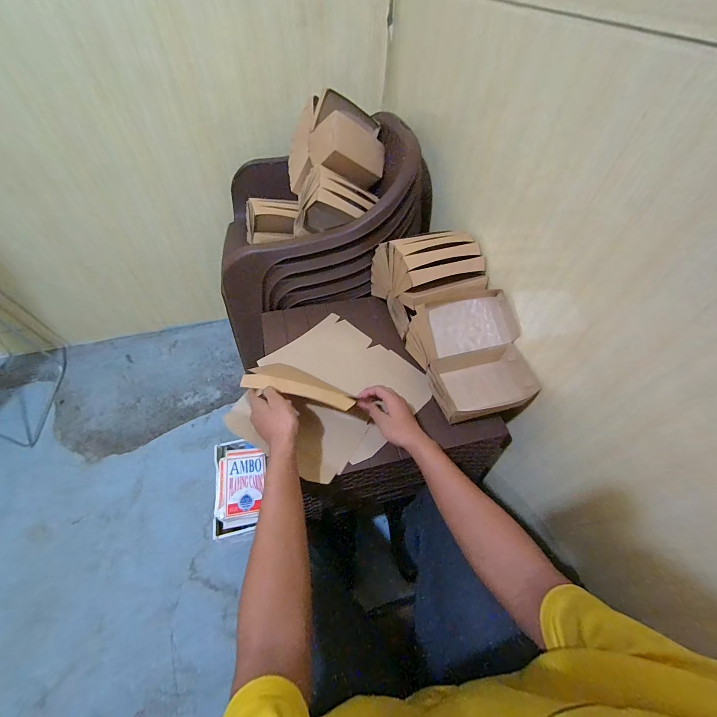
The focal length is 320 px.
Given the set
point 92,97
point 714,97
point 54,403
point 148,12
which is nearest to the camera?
point 714,97

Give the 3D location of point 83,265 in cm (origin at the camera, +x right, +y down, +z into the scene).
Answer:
(-118.9, -40.2, 136.7)

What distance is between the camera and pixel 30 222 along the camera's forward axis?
1.207 m

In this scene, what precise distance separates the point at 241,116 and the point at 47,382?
1.358 meters

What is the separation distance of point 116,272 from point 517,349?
1650mm

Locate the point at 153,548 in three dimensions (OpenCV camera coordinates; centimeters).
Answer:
(-65.4, 60.5, 100.9)

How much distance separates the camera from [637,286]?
411 millimetres

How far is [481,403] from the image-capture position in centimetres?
61.3

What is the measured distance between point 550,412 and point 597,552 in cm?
24.4

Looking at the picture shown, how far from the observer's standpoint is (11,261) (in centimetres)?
129.5

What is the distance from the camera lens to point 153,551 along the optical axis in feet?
3.294

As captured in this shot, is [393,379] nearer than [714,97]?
No

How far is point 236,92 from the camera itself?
102.6 cm

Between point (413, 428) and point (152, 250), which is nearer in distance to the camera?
point (413, 428)

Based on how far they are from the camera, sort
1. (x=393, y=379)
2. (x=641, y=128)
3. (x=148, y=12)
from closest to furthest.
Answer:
(x=641, y=128)
(x=393, y=379)
(x=148, y=12)

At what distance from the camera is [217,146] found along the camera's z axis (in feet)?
3.660

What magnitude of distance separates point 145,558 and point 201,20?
161.2 cm

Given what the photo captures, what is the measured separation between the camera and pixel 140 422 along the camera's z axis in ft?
4.210

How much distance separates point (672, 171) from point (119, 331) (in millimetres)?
1920

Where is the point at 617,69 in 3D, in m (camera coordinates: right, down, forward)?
(0.320, -0.358, 0.392)

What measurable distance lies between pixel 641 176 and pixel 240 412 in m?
0.686

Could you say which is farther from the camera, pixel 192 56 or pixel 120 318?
pixel 120 318

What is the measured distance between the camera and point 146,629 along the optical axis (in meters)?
0.891
